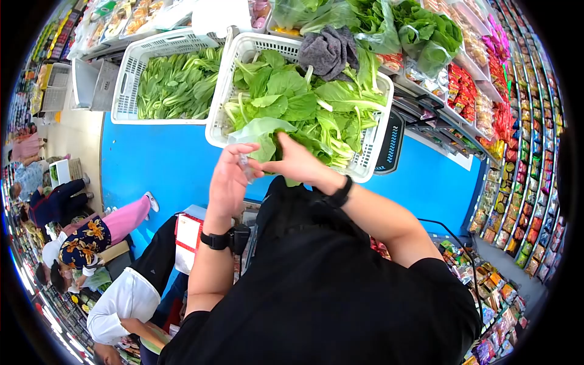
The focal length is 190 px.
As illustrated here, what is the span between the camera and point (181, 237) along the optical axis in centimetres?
117.8

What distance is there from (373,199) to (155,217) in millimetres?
2129

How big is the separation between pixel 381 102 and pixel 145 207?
198.3 centimetres

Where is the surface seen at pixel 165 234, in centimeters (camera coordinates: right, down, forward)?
(-97.9, 47.6, 120.7)

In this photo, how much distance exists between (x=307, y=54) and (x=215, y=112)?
0.36m

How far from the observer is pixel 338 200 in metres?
0.38

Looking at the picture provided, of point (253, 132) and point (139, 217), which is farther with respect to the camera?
point (139, 217)

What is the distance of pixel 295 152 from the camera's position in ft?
1.30

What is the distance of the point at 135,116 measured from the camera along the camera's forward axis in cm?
72.9

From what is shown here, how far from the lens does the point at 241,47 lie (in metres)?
0.57

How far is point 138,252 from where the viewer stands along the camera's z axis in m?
1.65

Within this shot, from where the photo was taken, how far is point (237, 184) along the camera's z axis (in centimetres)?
36.6

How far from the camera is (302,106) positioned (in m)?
0.63

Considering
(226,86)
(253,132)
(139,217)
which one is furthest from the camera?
(139,217)

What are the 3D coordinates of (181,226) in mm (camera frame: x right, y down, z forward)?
(-771, 376, 1173)

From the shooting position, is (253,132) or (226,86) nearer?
(253,132)

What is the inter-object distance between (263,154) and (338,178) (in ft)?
0.69

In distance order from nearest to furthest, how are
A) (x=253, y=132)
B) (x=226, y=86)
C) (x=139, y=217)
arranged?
(x=253, y=132) < (x=226, y=86) < (x=139, y=217)

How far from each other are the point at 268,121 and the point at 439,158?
2217 millimetres

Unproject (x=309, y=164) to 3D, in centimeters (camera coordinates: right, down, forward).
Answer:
(4.7, -2.2, 38.7)

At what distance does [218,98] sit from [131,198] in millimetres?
1842

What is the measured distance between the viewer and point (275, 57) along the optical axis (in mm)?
612
